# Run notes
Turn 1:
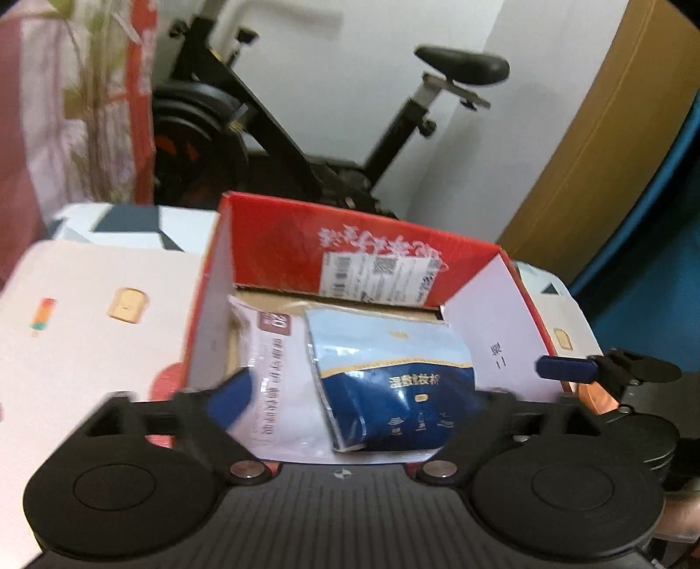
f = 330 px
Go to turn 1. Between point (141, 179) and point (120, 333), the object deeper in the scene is point (141, 179).
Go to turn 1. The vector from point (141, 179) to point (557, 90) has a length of 0.98 m.
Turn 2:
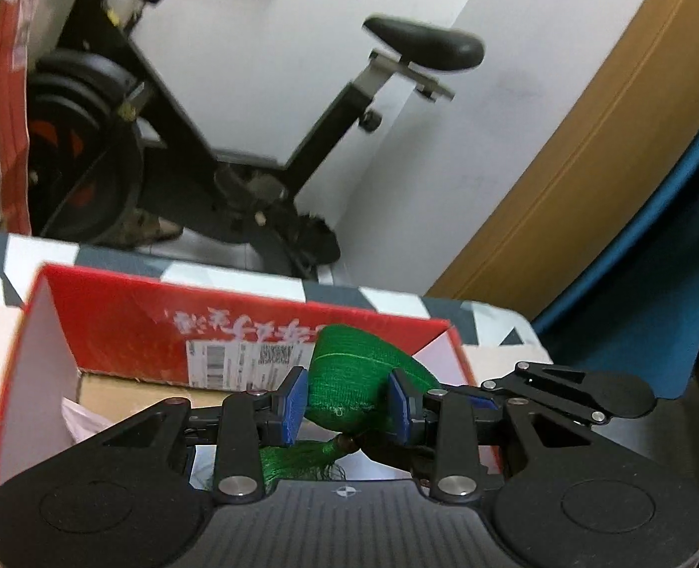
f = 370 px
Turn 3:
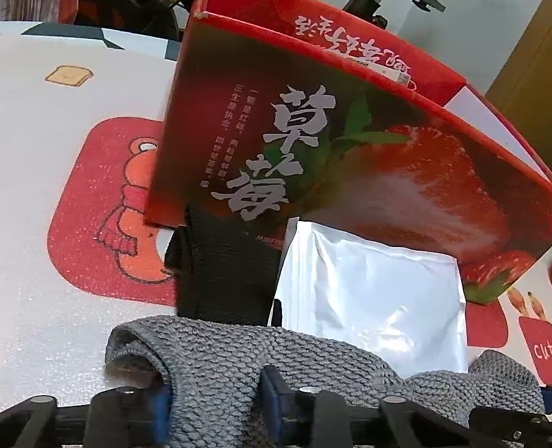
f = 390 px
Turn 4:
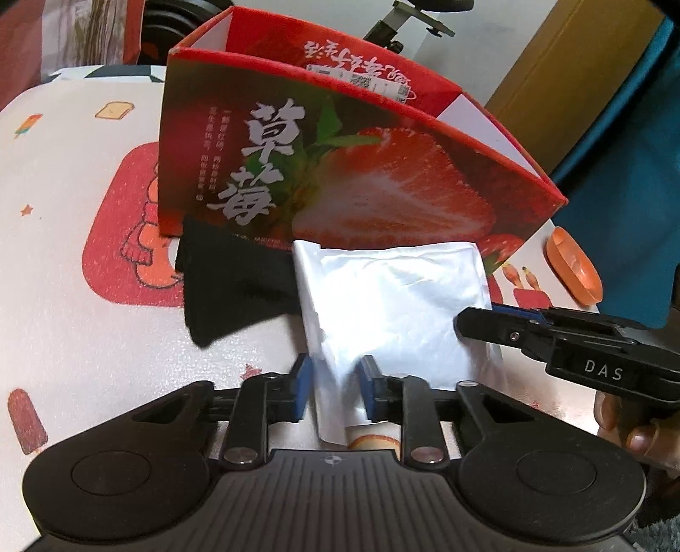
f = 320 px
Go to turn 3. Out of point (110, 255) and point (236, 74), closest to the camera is point (236, 74).
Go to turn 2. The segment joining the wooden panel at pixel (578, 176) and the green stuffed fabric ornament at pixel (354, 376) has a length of 0.58 m.
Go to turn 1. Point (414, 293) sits 0.38 m from the camera.
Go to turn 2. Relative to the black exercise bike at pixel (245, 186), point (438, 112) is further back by 0.27 m.
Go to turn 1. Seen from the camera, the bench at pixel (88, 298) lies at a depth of 0.28 m.
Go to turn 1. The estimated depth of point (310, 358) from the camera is 0.27 m.
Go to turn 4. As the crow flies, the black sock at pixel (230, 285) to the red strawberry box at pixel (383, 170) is 0.11 m.
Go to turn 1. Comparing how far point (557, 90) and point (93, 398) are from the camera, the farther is point (557, 90).
